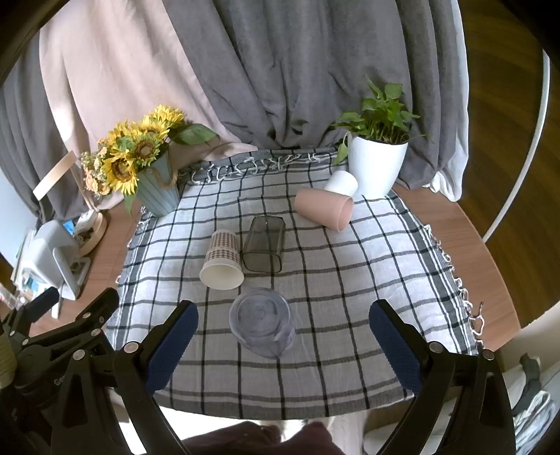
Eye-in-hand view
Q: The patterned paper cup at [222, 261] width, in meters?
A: 0.061 meters
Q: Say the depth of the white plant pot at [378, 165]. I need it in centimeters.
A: 40.6 centimeters
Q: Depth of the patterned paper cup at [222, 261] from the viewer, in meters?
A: 0.326 meters
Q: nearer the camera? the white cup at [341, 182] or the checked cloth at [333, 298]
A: the checked cloth
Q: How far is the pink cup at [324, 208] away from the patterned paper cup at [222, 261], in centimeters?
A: 20.7 centimeters
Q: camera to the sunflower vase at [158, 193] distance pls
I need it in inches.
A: 18.1 inches
